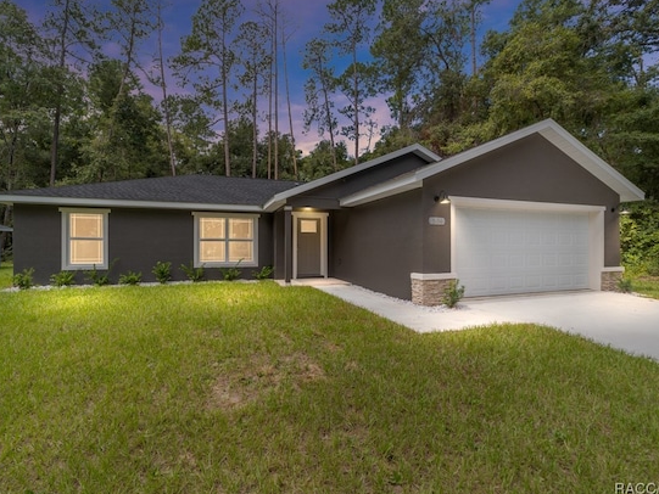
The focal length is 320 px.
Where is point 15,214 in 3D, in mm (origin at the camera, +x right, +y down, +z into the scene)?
(-8361, -860, 8062)

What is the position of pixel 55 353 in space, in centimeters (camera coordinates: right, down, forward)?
(-322, 125, 360)

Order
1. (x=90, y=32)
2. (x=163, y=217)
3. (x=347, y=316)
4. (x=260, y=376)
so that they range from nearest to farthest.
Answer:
(x=260, y=376) < (x=347, y=316) < (x=163, y=217) < (x=90, y=32)

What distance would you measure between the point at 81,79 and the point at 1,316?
2120 cm

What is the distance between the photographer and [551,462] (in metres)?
2.20

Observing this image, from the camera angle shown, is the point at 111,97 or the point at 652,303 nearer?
the point at 652,303

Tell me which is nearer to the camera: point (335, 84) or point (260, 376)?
point (260, 376)

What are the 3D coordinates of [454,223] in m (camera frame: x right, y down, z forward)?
(2.64, -0.51, 6.87)

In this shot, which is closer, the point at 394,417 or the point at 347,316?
the point at 394,417

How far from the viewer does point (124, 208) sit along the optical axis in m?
8.83

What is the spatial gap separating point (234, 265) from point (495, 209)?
7354 millimetres

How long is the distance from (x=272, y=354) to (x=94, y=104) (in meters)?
24.3

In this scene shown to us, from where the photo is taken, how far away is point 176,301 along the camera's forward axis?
6.32 metres

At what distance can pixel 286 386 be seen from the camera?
3.12 metres

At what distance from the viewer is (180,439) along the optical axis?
7.60 feet

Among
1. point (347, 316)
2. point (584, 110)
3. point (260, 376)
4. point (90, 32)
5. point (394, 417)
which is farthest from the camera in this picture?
point (90, 32)

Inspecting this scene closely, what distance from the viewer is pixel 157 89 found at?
66.3 ft

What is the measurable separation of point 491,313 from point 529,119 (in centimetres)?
1091

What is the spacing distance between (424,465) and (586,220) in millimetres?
8895

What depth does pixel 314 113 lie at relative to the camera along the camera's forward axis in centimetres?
2269

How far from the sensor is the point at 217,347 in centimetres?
394

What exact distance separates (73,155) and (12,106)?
151 inches

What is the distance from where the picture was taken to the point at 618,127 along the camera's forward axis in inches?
510
